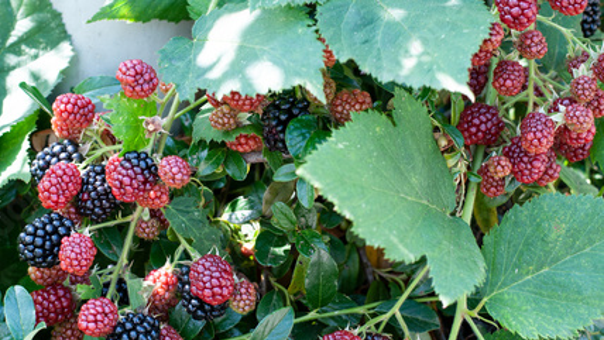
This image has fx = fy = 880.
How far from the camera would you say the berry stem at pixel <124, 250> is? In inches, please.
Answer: 14 inches
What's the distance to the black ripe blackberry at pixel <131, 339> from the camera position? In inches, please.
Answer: 13 inches
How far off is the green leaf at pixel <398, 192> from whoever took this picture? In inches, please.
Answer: 12 inches
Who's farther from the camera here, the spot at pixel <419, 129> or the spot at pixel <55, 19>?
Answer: the spot at pixel <55, 19>
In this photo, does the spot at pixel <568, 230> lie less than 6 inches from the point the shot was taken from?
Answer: no
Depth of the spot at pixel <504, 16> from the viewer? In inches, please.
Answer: 13 inches
